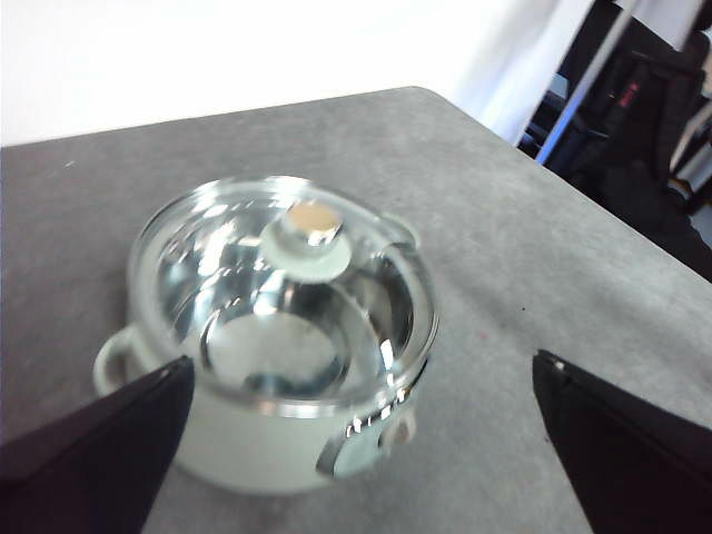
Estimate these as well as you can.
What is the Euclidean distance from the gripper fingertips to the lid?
approx. 16 inches
